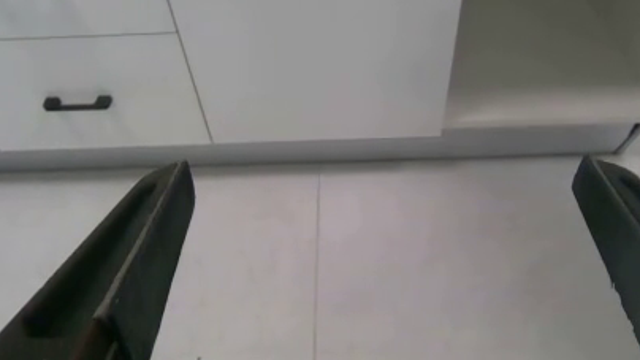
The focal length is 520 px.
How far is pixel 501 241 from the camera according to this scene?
0.852 m

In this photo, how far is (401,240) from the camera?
0.861 metres

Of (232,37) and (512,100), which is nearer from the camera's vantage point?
(232,37)

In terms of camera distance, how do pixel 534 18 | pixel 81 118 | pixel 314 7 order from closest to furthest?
pixel 314 7 → pixel 81 118 → pixel 534 18

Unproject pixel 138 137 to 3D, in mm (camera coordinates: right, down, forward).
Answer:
(-299, -69, 870)

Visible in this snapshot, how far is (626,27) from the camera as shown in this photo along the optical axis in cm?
91.0

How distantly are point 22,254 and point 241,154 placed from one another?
0.399m

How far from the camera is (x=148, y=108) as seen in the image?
0.827 m

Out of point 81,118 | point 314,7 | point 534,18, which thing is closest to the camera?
point 314,7

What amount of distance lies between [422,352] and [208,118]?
488 millimetres

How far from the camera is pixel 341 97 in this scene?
2.666ft

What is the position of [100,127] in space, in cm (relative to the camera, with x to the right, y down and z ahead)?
(-35.5, -8.3, 85.6)

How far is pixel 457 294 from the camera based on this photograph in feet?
2.593

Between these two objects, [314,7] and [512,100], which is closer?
[314,7]

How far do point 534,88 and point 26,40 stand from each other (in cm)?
80.8

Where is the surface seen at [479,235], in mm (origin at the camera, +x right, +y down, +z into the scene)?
(269, 95, 863)

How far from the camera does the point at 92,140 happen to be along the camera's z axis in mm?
877

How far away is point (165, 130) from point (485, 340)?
598 millimetres

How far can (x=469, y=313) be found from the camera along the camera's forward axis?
0.766m

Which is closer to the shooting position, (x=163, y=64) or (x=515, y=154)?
(x=163, y=64)

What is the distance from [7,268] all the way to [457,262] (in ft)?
2.406

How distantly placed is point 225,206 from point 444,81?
1.405 feet

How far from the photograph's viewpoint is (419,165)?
0.967 m
